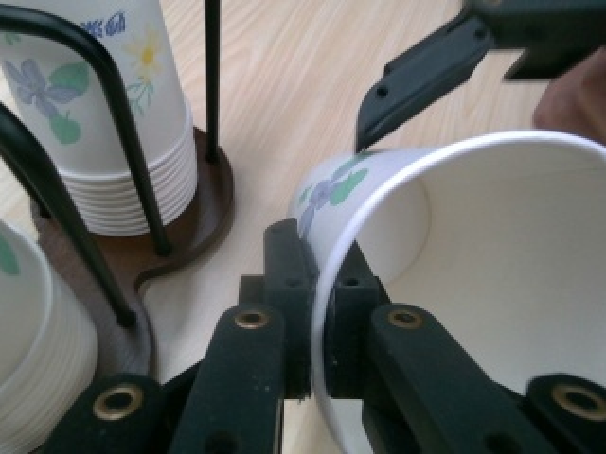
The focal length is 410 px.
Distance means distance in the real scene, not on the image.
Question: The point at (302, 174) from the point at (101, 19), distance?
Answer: Around 15.0 cm

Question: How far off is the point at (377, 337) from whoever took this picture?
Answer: Around 6.8 cm

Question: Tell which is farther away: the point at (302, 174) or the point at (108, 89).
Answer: The point at (302, 174)

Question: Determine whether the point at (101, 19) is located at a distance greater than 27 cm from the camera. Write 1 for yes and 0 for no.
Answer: 0

